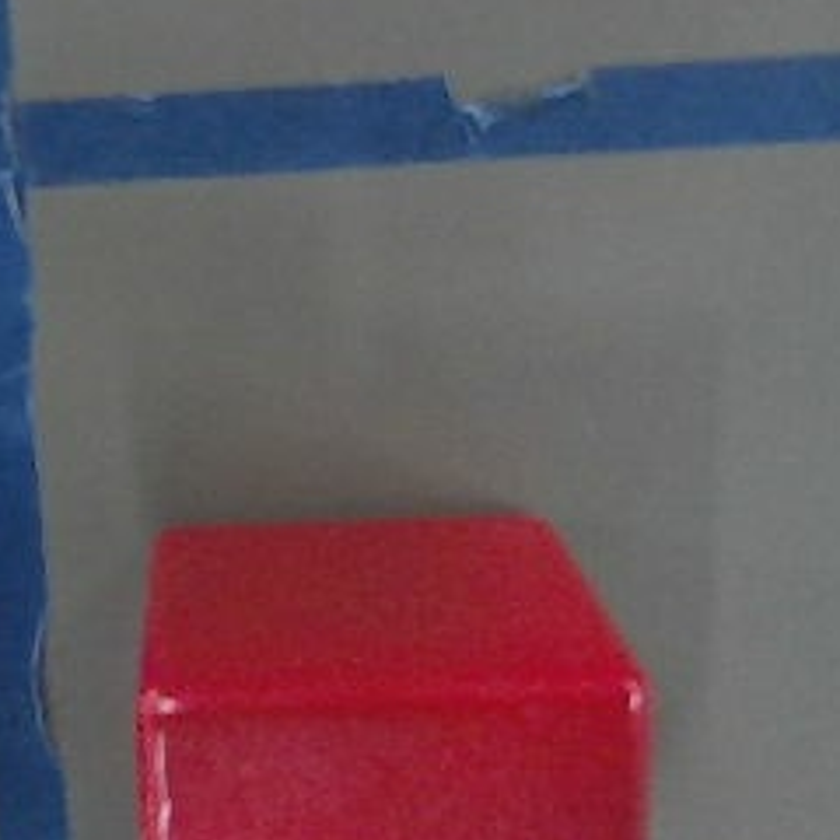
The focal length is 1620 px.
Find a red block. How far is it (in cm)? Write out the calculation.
Location: (390, 712)
Edge pixels: (140, 824), (644, 807)
Apparent size = √((644 − 140)² + (824 − 807)²) = 504 px
Actual size ≈ 4.8 cm
Depth = focal length × actual size / apparent size = 1620 × 4.8 / 504 = 15.4 cm
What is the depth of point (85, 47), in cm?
18.3
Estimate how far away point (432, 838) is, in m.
0.155
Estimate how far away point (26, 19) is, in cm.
18.2
